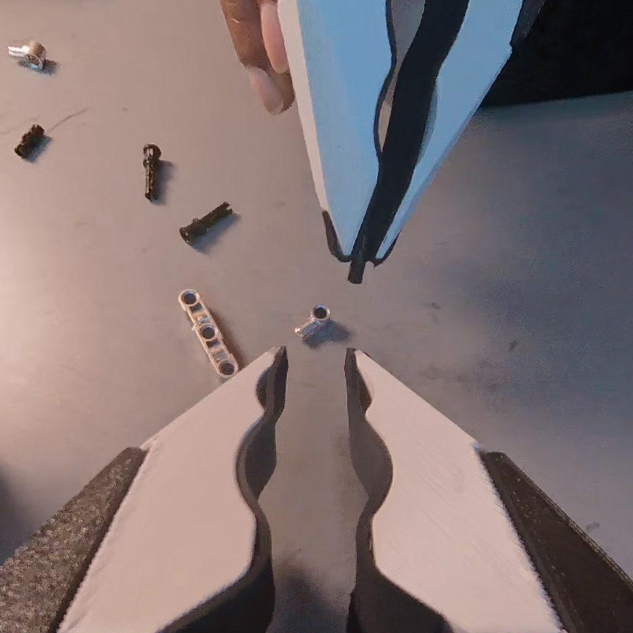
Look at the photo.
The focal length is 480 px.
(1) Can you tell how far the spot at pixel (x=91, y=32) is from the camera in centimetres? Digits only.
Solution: 27.1
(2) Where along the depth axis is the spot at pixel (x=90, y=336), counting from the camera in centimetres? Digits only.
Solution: 18.0
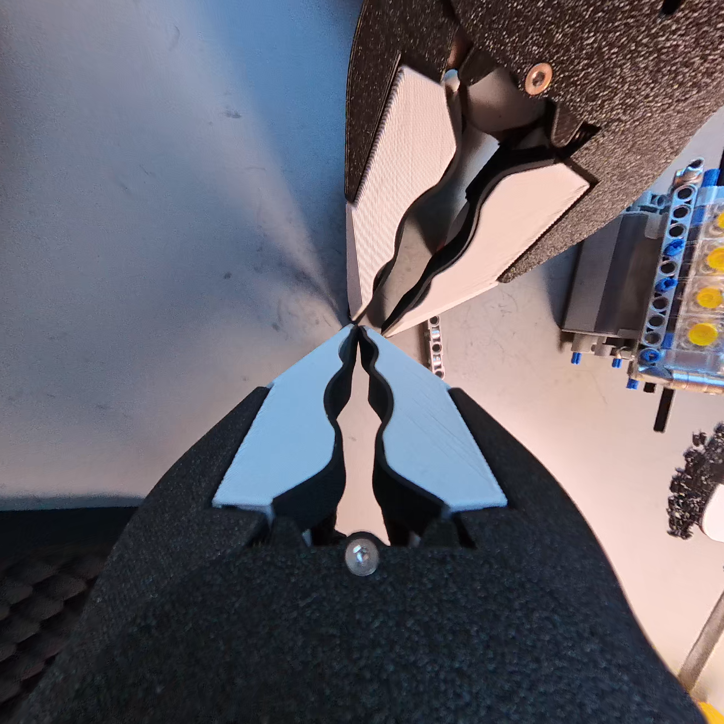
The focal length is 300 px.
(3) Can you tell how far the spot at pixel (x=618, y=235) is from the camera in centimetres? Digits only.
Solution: 16.0
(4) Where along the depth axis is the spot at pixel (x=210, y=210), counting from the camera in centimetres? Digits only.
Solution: 14.7
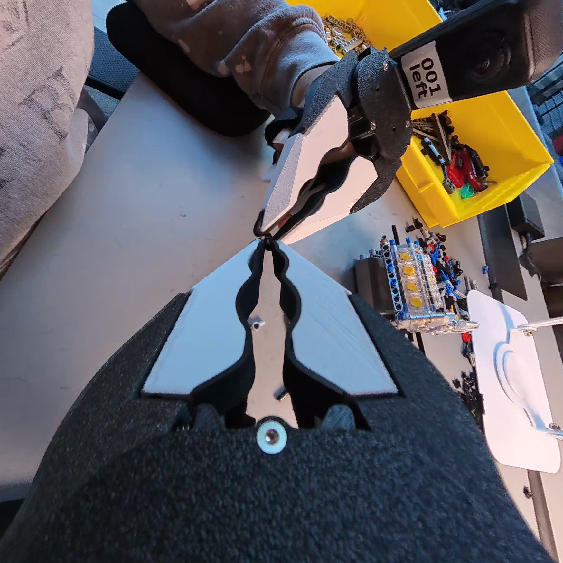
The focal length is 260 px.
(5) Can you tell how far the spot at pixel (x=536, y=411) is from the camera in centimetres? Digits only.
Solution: 38.9
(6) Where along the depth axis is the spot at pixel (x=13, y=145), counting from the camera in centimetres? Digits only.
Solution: 14.2
